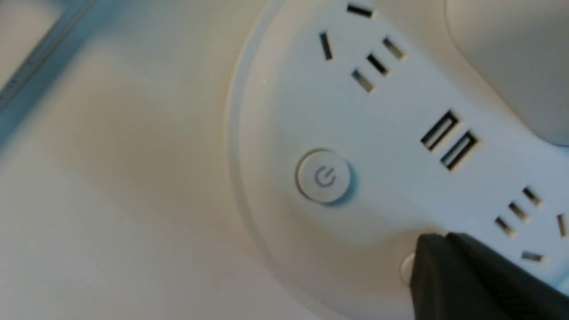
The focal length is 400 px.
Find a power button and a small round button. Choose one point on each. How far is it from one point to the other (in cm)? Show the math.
Power button: pixel (323, 177), depth ≈ 11.0 cm
Small round button: pixel (405, 269), depth ≈ 11.7 cm
Offset across the image ≈ 3.6 cm
Depth offset = 11.7 - 11.0 = 0.7 cm
Total distance = sqrt(offset across the image^2 + depth offset^2) = sqrt(3.6^2 + 0.7^2) = 3.7 cm
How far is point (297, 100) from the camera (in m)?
0.108
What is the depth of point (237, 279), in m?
0.143
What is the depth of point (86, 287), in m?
0.137
